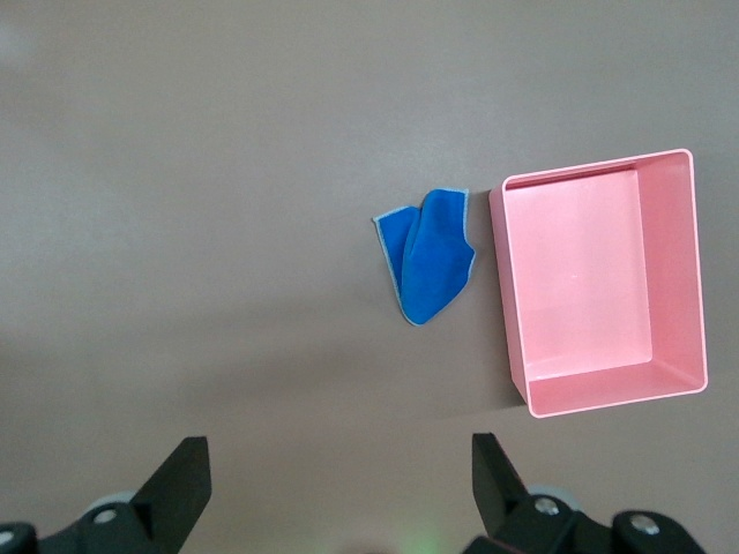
the spot at <2, 381> camera range - 69.0 cm
camera depth of the spot at <610, 438> - 70.7 cm
can see the cloth - yes
